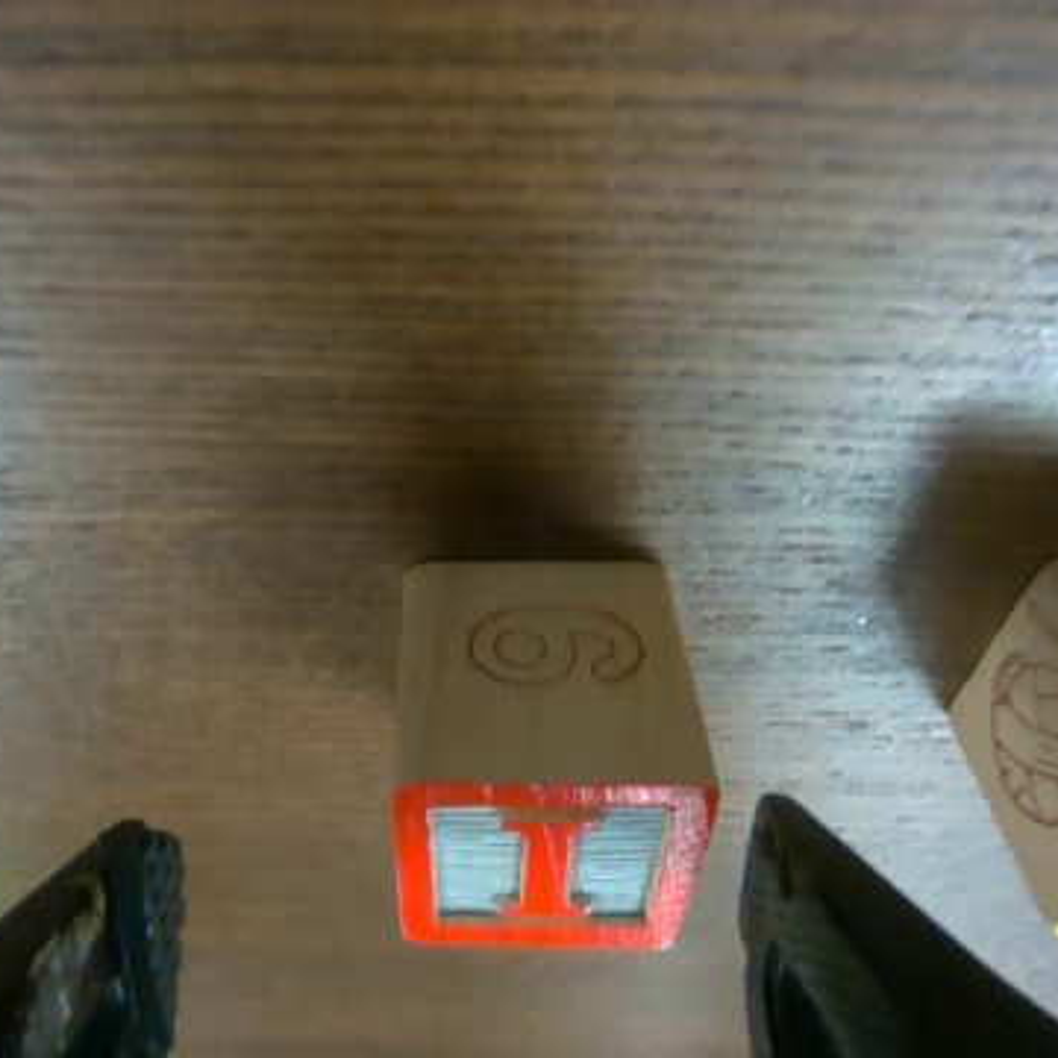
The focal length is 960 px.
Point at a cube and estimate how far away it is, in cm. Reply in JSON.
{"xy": [559, 783], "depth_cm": 8.7}
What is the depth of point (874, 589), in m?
0.111
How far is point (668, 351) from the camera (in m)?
0.092
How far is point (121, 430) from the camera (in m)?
0.100
